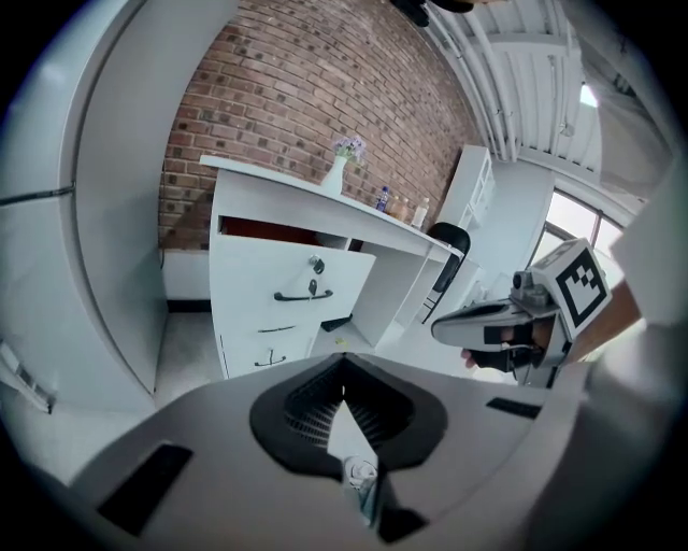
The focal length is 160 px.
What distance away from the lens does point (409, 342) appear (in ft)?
3.857

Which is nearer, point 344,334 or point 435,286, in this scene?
point 344,334

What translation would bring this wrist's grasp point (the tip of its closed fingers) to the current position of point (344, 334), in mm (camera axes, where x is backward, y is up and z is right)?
(-923, -330, 1)

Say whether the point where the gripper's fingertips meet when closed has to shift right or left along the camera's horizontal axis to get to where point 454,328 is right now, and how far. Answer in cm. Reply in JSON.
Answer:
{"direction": "right", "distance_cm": 10.8}

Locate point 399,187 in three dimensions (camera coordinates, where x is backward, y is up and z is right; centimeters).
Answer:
(-114.3, 69.3, 44.0)

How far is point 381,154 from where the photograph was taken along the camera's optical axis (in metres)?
0.911

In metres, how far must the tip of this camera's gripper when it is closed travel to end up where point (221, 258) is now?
0.196

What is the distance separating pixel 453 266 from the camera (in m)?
1.350

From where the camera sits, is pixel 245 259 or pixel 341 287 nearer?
pixel 245 259

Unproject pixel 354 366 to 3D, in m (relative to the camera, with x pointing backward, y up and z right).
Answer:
(-0.094, -0.057, 0.007)

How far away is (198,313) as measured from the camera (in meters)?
0.720

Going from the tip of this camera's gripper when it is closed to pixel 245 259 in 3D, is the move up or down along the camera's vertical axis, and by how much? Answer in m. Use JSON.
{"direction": "up", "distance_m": 0.076}

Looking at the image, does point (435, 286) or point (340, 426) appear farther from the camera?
point (435, 286)

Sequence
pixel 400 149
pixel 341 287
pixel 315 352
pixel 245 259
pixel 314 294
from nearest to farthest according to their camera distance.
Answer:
1. pixel 245 259
2. pixel 314 294
3. pixel 341 287
4. pixel 315 352
5. pixel 400 149

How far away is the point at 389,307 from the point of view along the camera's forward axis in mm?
917

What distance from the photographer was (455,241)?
1.351 metres

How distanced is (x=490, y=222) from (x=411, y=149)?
1892 millimetres

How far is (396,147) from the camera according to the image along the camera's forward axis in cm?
93.5

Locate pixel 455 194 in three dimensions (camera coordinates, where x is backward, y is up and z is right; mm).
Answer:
(-1372, 844, 1154)

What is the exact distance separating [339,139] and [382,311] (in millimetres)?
1024

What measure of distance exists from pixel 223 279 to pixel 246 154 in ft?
2.329

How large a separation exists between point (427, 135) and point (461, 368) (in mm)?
1966

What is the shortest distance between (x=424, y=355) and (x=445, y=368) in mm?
211

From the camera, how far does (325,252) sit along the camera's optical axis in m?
0.275

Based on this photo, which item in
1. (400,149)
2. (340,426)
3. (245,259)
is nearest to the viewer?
(245,259)

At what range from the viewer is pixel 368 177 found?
957 mm

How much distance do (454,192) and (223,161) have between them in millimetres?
1929
